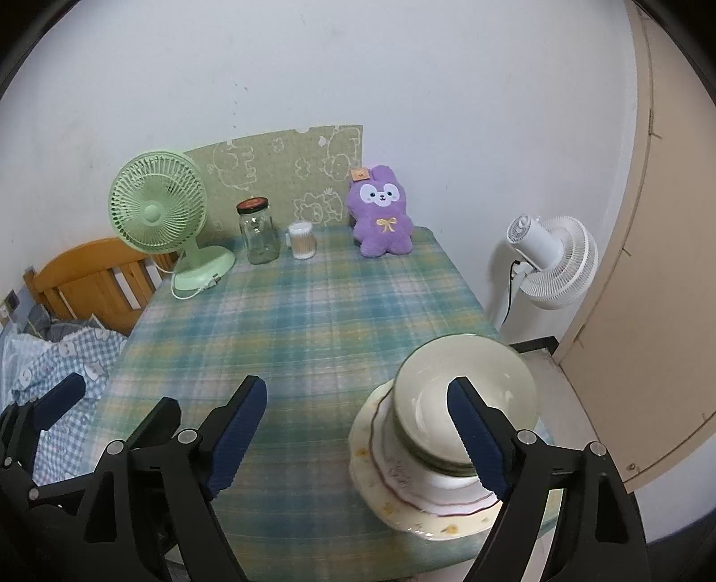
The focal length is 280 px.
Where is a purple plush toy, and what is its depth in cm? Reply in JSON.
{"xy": [374, 201], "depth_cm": 57.7}
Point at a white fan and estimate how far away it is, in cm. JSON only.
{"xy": [558, 271], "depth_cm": 59.2}
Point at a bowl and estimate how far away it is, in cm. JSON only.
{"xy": [493, 366], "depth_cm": 22.0}
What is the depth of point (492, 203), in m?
0.71
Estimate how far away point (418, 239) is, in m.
0.68
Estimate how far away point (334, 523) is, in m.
0.23
